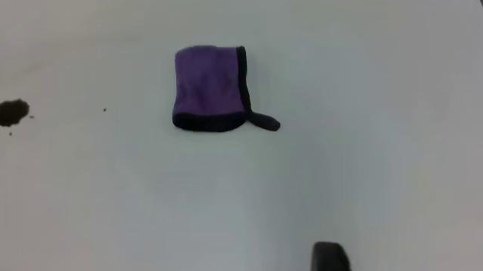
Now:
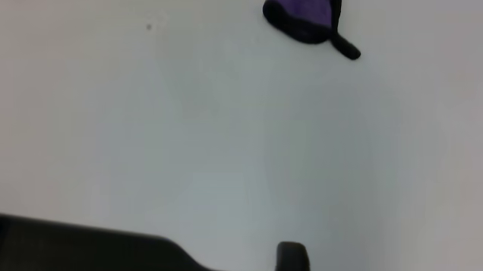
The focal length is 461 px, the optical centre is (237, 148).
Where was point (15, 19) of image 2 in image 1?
out of view
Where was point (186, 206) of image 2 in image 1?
[170, 269]
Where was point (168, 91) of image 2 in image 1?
[133, 162]
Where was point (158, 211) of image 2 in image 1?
out of view
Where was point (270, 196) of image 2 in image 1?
[249, 243]
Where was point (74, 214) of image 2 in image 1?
out of view
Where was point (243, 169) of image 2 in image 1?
[218, 222]
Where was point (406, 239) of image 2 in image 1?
[382, 257]
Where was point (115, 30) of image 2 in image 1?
[72, 114]
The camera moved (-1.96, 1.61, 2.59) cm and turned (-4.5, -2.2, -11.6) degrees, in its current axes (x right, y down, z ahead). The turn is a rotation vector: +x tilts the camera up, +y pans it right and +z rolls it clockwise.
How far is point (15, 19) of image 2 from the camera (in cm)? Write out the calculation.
In image 1: out of view, so can't triangulate
Estimated depth ~ 57.1 cm
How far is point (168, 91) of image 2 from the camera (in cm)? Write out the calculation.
In image 1: (133, 162)
Lens distortion: small
Without the rotation = (133, 162) rotated by (4.5, 2.2, 11.6) degrees = (154, 107)
Disparity in y = 107 - 91 = 16 px
Pixels from centre = 107 - 148 = -41 px
Depth = (focal length * move down - pixels from centre * move ahead) / disparity = (461 * 1.61 - (-41) * 2.59) / 16 = (742.21 - (-106.19)) / 16 = 848.4 / 16 = 53.0 cm
